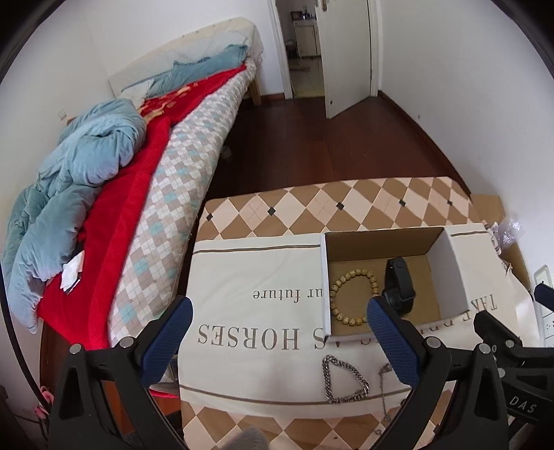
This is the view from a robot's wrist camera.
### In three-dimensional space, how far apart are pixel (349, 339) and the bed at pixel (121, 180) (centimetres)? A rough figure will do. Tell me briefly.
~64cm

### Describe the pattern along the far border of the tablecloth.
It has a pattern of brown and cream diamonds.

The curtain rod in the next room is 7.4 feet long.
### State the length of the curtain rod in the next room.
The curtain rod in the next room is 7.4 feet long.

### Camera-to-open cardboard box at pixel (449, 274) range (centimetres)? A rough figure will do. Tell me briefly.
Roughly 21cm from the viewpoint.

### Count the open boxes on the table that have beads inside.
There is one open box with beads inside.

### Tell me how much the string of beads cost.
Can't tell from the photo.

